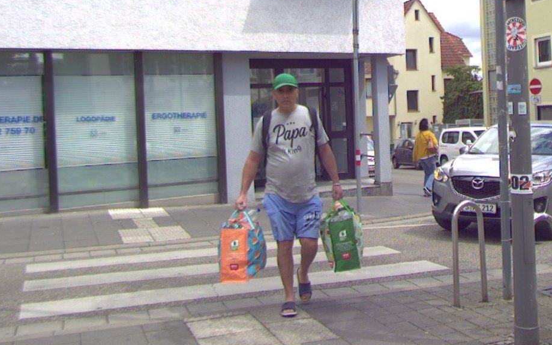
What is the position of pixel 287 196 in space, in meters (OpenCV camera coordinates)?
(0.10, 0.18, 4.76)

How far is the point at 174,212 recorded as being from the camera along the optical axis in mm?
9932

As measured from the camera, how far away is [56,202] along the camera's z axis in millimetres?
10675

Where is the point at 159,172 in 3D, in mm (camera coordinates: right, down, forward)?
(-2070, -28, 11317)

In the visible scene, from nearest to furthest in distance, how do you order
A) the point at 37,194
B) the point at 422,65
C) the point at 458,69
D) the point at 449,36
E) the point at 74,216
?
the point at 74,216 → the point at 37,194 → the point at 458,69 → the point at 422,65 → the point at 449,36

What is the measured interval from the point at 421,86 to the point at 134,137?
3498 cm

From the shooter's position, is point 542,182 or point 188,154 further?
point 188,154

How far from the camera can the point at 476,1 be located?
1071 inches

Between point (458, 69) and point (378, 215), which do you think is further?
point (458, 69)

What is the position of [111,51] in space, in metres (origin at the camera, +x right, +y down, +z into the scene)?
(-2.82, -2.06, 10.80)

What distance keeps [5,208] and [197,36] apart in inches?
160

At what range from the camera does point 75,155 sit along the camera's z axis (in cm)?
1082

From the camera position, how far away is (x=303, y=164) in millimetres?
4815

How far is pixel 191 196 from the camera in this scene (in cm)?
1136

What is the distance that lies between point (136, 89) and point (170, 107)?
68 centimetres

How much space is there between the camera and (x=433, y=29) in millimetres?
42710

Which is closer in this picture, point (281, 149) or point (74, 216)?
point (281, 149)

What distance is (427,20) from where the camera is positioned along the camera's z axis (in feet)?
140

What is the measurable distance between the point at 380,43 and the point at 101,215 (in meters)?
6.22

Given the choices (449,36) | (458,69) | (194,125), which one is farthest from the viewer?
(449,36)

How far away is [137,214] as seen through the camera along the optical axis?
9719 millimetres

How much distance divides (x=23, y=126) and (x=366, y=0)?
6661 mm

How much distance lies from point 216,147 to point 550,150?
19.8ft
